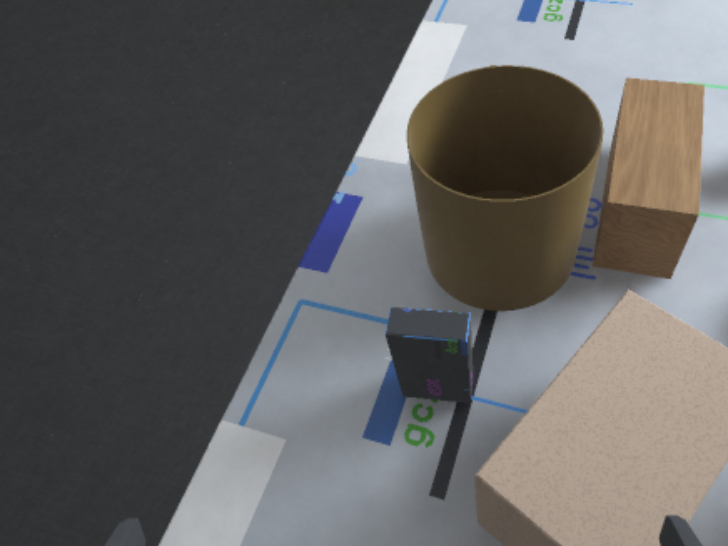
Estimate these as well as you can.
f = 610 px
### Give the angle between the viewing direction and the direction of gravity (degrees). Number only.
36

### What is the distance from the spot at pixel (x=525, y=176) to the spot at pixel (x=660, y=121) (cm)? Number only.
8.8

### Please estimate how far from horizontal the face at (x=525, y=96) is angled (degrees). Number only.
90

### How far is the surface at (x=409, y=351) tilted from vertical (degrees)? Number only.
0

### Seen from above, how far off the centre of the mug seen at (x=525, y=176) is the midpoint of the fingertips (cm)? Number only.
21.7

